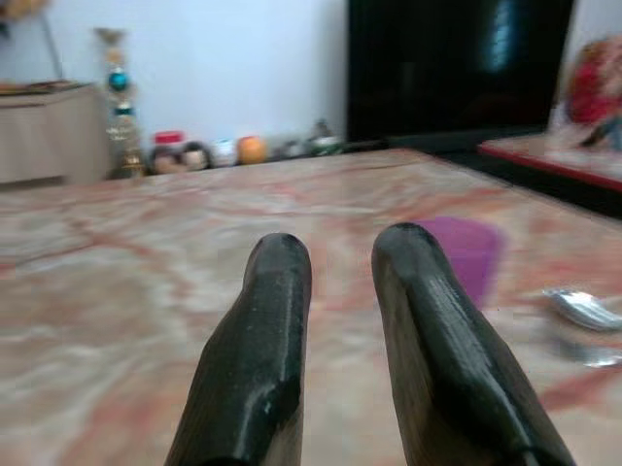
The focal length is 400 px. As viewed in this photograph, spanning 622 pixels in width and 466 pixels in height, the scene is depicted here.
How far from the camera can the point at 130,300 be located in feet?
1.294

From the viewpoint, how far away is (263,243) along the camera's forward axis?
0.329 feet

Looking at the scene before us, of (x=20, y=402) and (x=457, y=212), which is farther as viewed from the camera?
(x=457, y=212)

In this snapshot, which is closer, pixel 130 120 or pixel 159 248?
pixel 159 248

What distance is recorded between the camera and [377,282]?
0.102 meters

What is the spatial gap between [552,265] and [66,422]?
1.526ft

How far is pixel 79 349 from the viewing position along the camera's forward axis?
12.94 inches

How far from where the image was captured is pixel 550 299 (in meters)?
0.352

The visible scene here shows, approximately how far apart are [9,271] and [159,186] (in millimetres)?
353

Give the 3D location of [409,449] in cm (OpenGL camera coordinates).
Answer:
(1.8, -4.1, -7.4)

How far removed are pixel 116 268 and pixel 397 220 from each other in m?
0.366

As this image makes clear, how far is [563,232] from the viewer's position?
19.92 inches

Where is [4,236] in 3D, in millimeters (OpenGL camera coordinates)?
(-446, -5, -562)

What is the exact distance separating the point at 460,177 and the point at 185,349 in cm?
61.5

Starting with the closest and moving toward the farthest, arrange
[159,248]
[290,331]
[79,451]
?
[290,331], [79,451], [159,248]

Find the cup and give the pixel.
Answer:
(465,254)

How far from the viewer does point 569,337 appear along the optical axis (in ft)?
1.043

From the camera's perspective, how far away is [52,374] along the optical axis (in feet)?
0.996
